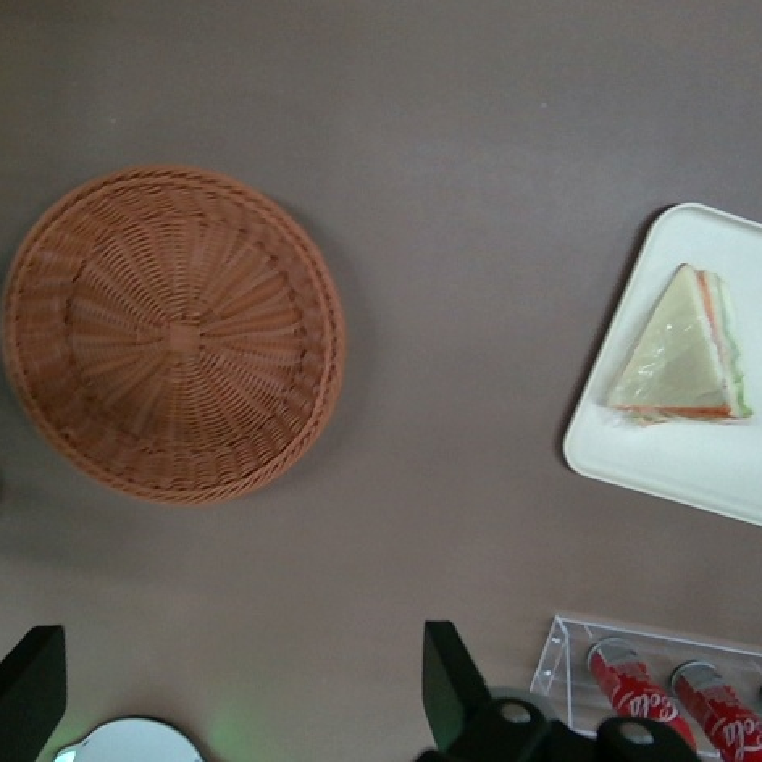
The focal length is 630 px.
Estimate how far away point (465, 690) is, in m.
0.11
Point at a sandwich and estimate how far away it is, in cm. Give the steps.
Location: (682, 373)
Edges: (643, 329), (743, 384)
Apparent span = √((743 − 643)² + (384 − 329)²) = 114 px
Actual span ≈ 11.1 cm
Depth = focal length × actual span ÷ apparent span = 630 × 11.1 ÷ 114 = 61.3 cm
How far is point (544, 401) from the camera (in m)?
0.60
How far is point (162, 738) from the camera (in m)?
0.69
